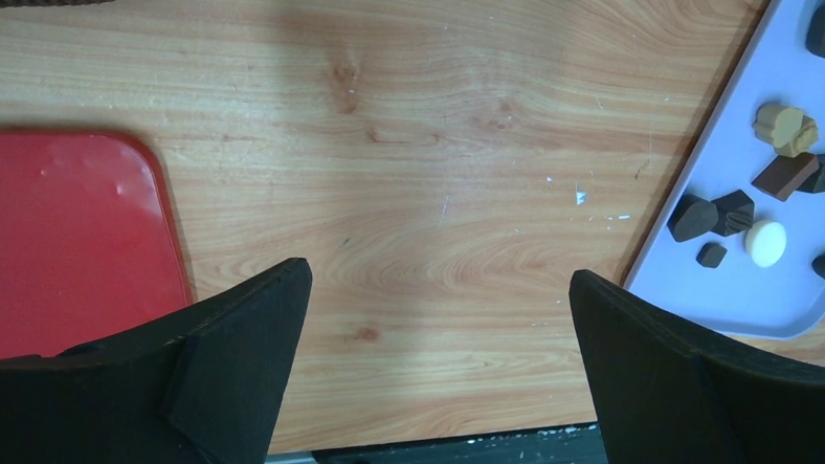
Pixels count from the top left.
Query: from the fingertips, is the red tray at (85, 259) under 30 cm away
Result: Yes
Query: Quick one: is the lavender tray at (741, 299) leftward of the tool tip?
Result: No
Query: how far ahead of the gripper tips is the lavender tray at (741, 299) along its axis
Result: Roughly 4.5 in
